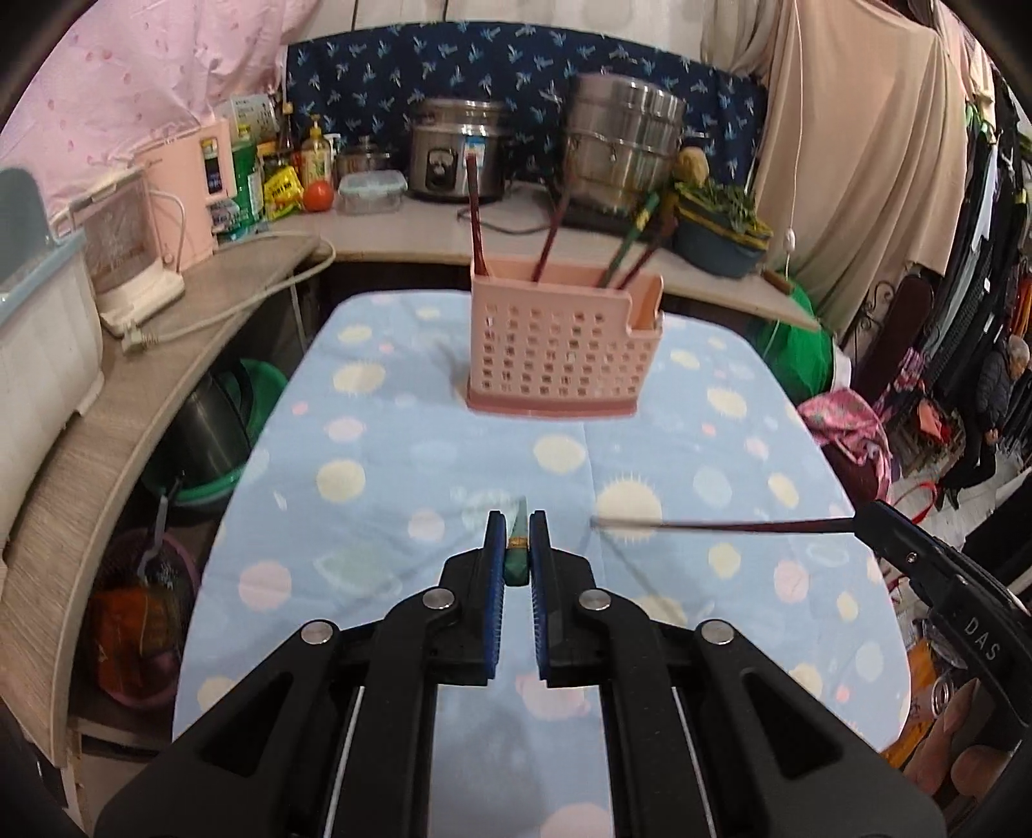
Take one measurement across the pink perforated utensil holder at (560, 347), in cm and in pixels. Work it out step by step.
Real size ≈ 15.7 cm
Edge pixels: (559, 417), (569, 264)
Size in the image = √((569 − 559)² + (417 − 264)²) = 153 px
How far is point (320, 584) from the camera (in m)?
0.25
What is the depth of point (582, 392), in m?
0.40
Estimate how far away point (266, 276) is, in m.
0.45
